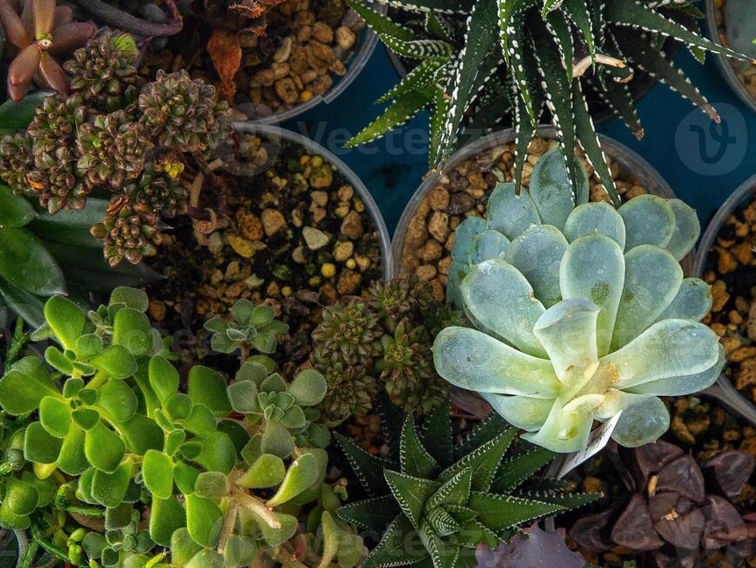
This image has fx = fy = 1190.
Out of the plastic nursery pot seen at (504, 137) and the trailing green stem succulent seen at (191, 489), which is closer in?
trailing green stem succulent
Report the depth value at the spiky green aloe seen at (445, 507). Measure in centimeters. Digits only.
30.9
How far does the succulent rosette seen at (577, 311) lie from the point of view of this shot, in centimeters? Digits only.
27.1
Could you figure out which of the point at (350, 385) and the point at (574, 318) is farther away?
point at (350, 385)
